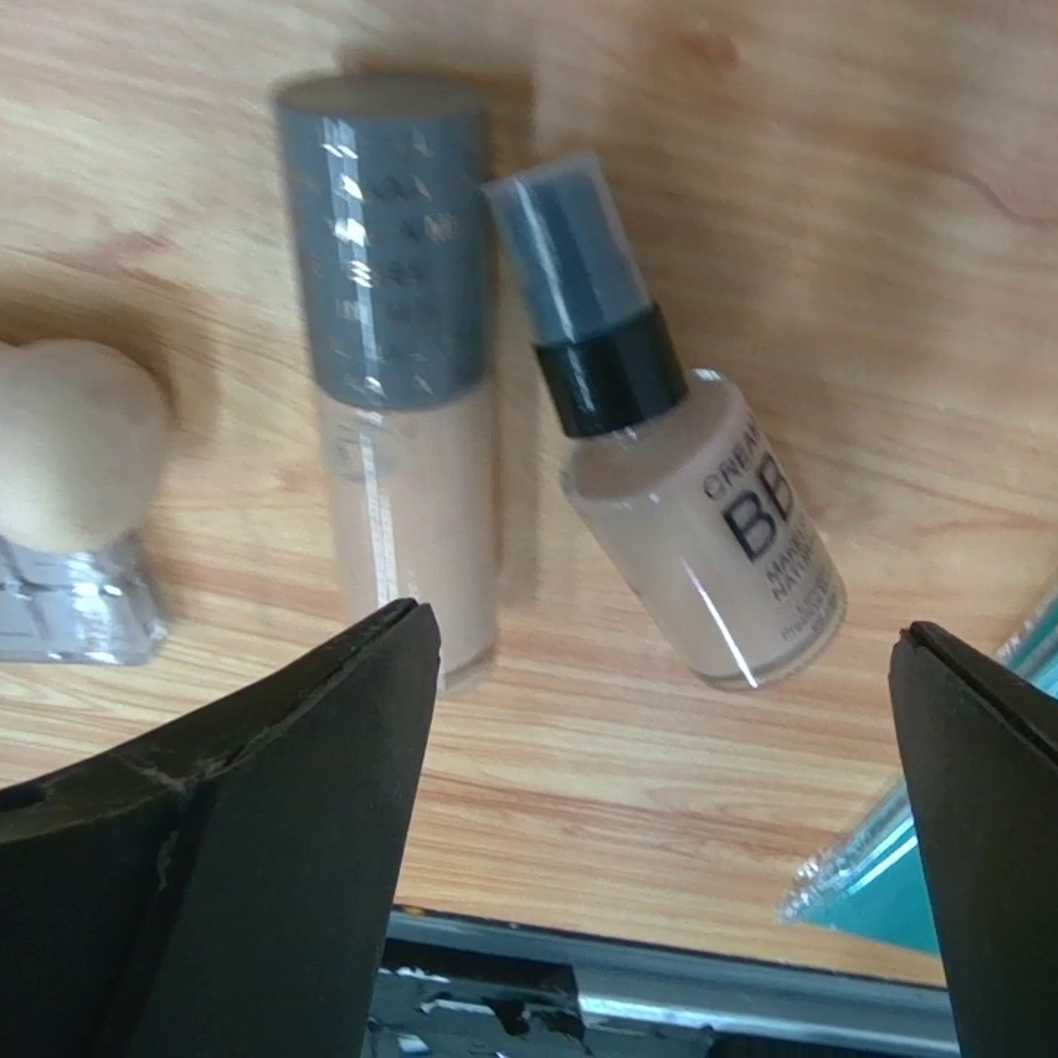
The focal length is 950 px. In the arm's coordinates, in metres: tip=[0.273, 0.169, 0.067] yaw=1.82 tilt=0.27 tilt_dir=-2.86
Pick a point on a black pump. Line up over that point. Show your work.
Black pump: pixel (686, 495)
Going straight down, the gripper lands at: (662, 588)
Error right in the image ≈ 0.004 m
Error up in the image ≈ 0.017 m
Image right, in the arm's axes = (cos(yaw), sin(yaw)) = (cos(1.82), sin(1.82)) = (-0.247, 0.969)
Image up, in the arm's axes = (-sin(yaw), cos(yaw)) = (-0.969, -0.247)
Move = error right × image right + error up × image up = 0.004 × (-0.247, 0.969) + 0.017 × (-0.969, -0.247) = (-0.017, 0.000) m
New position = tip + move = (0.273, 0.169) + (-0.017, 0.000) = (0.256, 0.169) m
Length of the move = √((-0.017)² + 0.000²) = 0.017 m
Lined up to begin with (within 0.02 m)? 0.017 < 0.02, so yes
